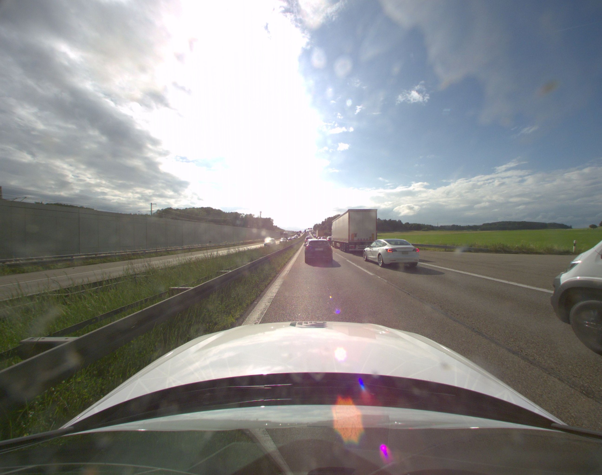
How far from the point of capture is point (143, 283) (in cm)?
434

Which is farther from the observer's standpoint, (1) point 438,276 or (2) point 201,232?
(2) point 201,232

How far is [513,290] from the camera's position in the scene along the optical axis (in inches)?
247

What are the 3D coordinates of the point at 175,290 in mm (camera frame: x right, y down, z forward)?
(-2147, 889, 3722)

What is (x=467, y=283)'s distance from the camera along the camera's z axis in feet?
23.4

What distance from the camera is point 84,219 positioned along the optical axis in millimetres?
25013

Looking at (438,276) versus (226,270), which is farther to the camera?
(438,276)

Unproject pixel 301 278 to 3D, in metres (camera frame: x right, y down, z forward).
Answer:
(-0.15, 1.59, 8.55)

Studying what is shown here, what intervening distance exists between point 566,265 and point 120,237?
38.7 metres

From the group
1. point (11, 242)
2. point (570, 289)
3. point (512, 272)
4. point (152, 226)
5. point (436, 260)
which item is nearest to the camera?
point (570, 289)

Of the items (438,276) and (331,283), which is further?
(438,276)

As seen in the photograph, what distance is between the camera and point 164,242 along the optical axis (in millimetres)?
38767

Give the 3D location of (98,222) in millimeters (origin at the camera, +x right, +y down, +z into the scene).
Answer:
(-24487, -1612, 26631)

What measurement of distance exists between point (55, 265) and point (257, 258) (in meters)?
18.5

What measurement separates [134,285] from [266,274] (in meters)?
4.78

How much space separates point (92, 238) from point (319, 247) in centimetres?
2820

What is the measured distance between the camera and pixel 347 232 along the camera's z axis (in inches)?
824

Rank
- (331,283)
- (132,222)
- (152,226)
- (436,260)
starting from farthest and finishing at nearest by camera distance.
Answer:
1. (152,226)
2. (132,222)
3. (436,260)
4. (331,283)

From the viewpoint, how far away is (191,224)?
4783cm

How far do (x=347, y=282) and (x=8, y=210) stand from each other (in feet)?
93.6

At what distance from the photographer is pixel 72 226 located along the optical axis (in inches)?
932

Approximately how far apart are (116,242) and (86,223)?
14.0 ft

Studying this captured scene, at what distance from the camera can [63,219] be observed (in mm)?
22923
